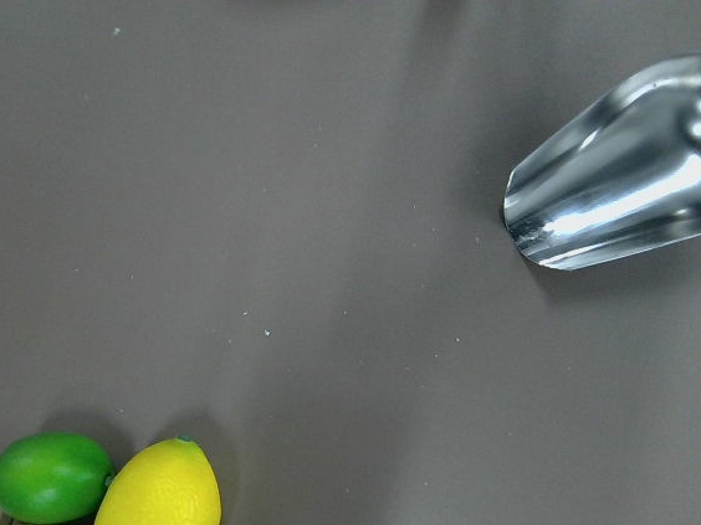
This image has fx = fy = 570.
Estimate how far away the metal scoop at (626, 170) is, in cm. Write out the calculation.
Physical size ≈ 9.4 cm
Edges: (603, 94), (650, 250)
Size in the image = √((650 - 603)² + (250 - 94)²) = 163 px
Distance from the camera = focal length · physical size / size in the image = 570 · 9.4 / 163 = 32.9 cm
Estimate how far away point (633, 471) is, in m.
0.323
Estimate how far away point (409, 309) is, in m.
0.354
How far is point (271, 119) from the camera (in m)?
0.385
